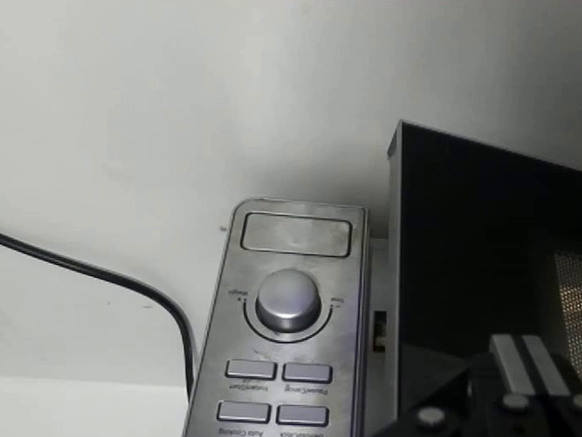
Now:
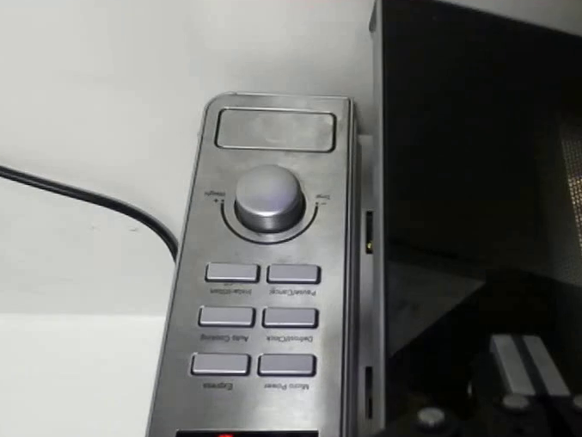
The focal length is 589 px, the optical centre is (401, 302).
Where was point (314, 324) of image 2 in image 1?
[324, 423]
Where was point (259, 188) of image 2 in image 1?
[279, 290]
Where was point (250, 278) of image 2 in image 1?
[267, 375]
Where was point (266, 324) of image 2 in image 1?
[280, 421]
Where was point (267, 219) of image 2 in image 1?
[286, 320]
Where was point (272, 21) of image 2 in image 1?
[300, 140]
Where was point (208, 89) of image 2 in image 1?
[232, 191]
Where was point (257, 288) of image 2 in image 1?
[273, 385]
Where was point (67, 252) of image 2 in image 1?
[78, 323]
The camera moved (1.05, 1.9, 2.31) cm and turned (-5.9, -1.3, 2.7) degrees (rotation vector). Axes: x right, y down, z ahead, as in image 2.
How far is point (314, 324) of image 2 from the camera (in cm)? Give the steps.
In image 1: (324, 423)
Lens distortion: small
With the camera's turn undone = (324, 423) rotated by (5.9, 1.3, -2.7) degrees = (343, 364)
Disparity in y = 364 - 324 = 40 px
Pixels from centre = 364 - 302 = 62 px
Depth = (focal length × move down - pixels from centre × move ahead) / disparity = (589 × 1.9 - 62 × 2.31) / 40 = (1119.1 - 143.22) / 40 = 975.88 / 40 = 24.4 cm
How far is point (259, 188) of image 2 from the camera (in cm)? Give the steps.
In image 1: (279, 290)
Lens distortion: small
With the camera's turn undone = (279, 290) rotated by (5.9, 1.3, -2.7) degrees = (290, 235)
Disparity in y = 235 - 188 = 47 px
Pixels from centre = 235 - 302 = -67 px
Depth = (focal length × move down - pixels from centre × move ahead) / disparity = (589 × 1.9 - (-67) × 2.31) / 47 = (1119.1 - (-154.77)) / 47 = 1273.87 / 47 = 27.1 cm
